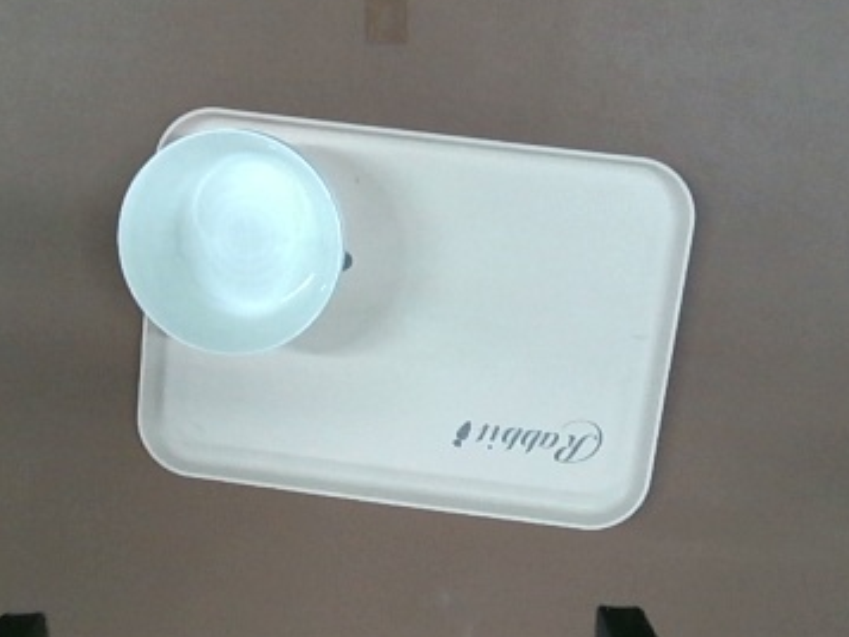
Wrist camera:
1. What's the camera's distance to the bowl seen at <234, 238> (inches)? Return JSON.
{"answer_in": 20.7}
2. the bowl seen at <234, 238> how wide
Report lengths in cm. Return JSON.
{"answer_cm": 11.8}
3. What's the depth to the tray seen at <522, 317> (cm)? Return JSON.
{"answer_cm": 53.6}
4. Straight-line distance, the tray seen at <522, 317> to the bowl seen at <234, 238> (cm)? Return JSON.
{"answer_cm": 17.2}
